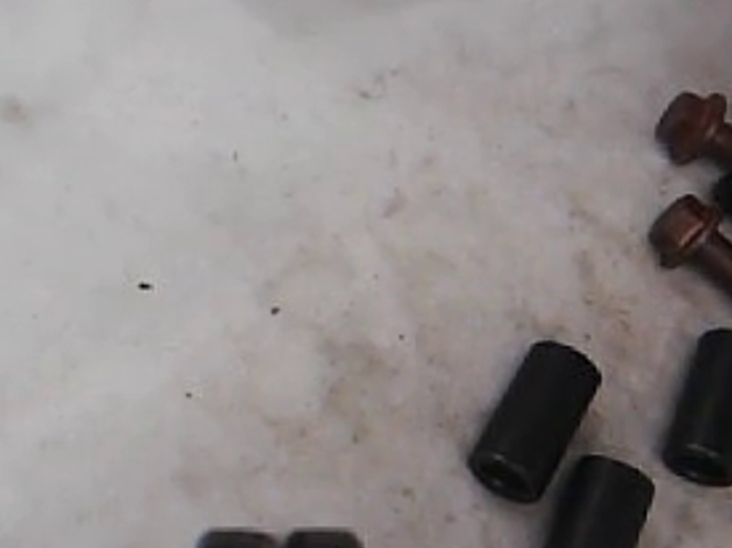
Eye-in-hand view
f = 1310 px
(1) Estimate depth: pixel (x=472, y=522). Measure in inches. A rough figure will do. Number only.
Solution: 12
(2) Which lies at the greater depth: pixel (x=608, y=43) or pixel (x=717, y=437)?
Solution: pixel (x=608, y=43)
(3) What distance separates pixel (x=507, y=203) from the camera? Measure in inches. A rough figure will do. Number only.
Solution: 13
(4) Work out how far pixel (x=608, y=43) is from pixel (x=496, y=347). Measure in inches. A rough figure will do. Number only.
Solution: 4
